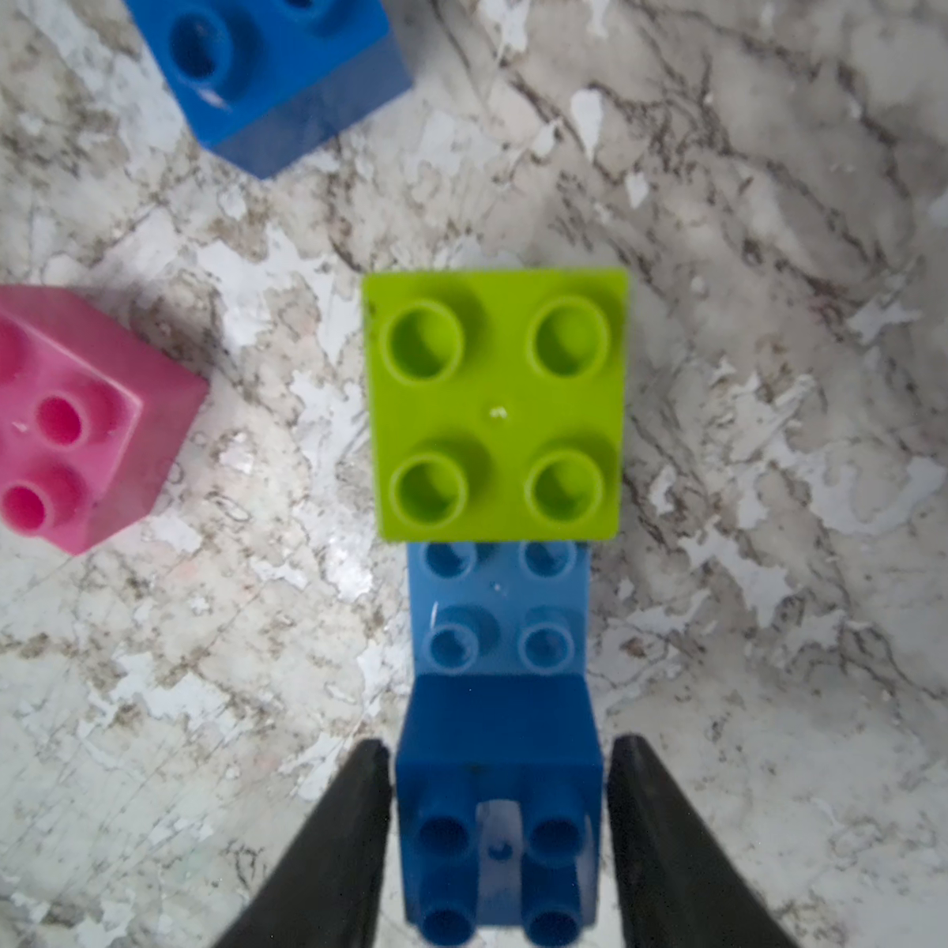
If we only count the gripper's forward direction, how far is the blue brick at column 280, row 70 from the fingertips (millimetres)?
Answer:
26 millimetres
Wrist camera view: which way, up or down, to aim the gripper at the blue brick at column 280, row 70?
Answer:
up
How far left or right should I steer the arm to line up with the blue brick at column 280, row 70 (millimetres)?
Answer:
left 30 millimetres
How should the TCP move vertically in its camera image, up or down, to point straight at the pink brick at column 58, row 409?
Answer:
up
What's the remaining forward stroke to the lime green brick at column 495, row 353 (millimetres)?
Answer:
6 millimetres
